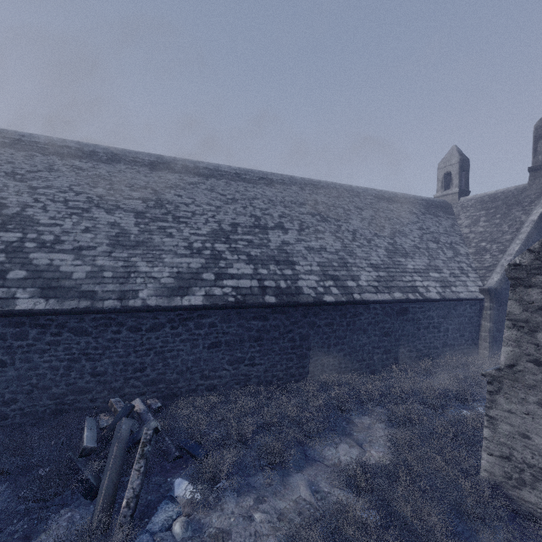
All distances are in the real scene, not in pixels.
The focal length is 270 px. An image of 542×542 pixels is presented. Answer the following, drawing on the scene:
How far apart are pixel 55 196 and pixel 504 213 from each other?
2096 centimetres

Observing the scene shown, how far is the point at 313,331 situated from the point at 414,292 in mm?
4575

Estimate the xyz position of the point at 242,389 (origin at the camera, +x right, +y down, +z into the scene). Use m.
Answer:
(-0.83, 3.46, 7.93)

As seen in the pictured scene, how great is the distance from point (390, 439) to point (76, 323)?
7.61m

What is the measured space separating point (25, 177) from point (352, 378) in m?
12.8

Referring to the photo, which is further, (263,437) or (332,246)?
(332,246)

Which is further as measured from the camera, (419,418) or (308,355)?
(308,355)

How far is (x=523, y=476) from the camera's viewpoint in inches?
172

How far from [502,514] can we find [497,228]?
583 inches

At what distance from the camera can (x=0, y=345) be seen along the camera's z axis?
5.88 metres

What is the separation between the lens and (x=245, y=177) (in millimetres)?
14078

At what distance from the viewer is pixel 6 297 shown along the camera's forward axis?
595 centimetres

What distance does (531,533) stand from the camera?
13.5 feet

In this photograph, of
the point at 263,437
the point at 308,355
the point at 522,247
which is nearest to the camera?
the point at 263,437

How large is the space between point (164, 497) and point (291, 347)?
4.84m

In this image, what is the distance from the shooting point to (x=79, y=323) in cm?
640

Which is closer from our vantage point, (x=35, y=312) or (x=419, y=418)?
(x=35, y=312)

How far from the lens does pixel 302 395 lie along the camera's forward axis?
7828mm

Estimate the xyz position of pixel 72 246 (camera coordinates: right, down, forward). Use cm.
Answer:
(-550, -67, 751)

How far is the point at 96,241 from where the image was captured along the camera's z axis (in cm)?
792

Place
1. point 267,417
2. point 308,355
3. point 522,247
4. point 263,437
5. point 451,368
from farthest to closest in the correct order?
point 522,247, point 451,368, point 308,355, point 267,417, point 263,437

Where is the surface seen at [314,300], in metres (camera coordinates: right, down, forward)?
(1.38, 0.92, 8.55)

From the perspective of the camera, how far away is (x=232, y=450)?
522 cm
